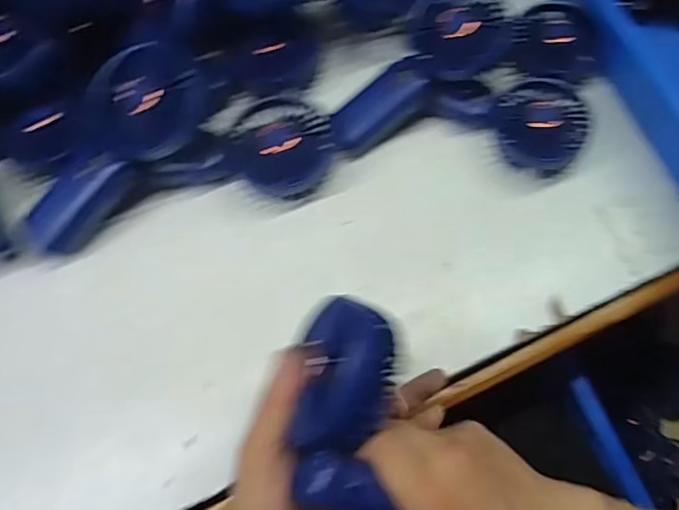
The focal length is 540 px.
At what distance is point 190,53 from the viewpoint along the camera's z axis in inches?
18.22

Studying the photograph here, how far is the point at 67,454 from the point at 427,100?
38.4cm

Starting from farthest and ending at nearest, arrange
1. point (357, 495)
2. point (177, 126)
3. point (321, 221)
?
point (321, 221)
point (177, 126)
point (357, 495)

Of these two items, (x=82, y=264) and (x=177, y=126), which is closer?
(x=177, y=126)

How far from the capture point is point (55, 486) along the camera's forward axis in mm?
448

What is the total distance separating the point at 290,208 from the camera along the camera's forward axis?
1.580ft

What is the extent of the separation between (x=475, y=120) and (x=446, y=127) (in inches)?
1.05

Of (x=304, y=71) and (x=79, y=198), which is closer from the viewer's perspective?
(x=79, y=198)

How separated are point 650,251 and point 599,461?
0.25m

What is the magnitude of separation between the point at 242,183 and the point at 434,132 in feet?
0.56

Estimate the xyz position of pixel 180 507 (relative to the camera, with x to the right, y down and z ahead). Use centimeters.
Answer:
(-10.2, 17.1, 42.2)

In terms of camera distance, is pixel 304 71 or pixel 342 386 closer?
pixel 342 386

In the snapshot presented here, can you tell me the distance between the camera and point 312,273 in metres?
0.47

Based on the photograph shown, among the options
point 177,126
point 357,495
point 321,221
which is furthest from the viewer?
point 321,221

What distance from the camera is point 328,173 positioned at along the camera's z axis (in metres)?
0.48

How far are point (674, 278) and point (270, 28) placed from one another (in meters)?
0.42

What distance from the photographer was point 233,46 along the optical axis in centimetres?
48.2

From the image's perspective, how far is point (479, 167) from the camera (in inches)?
18.55

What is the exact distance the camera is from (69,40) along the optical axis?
1.688 feet

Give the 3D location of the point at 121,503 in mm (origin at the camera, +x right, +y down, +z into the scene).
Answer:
(-143, 168, 433)

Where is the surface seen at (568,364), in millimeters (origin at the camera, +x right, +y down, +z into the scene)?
(246, 118, 556)

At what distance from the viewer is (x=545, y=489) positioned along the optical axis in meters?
0.31

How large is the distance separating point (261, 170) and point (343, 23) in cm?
15.3
